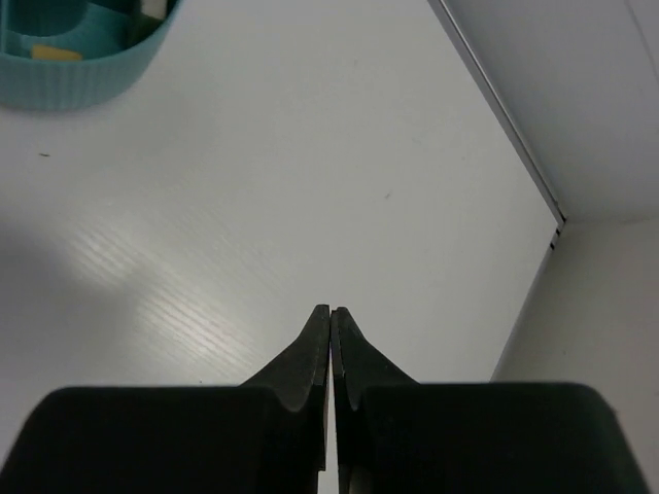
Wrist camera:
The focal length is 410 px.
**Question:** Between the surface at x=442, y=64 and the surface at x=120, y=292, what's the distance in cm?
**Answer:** 41.6 centimetres.

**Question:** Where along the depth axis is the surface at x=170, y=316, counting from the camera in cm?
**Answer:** 29.2 centimetres.

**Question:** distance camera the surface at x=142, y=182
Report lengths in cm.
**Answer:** 28.3 centimetres.

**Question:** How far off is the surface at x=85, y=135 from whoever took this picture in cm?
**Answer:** 26.4 centimetres.

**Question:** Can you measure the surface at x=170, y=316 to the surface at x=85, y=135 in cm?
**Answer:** 13.4 centimetres.

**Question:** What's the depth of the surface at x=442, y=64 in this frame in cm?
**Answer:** 47.1 centimetres.

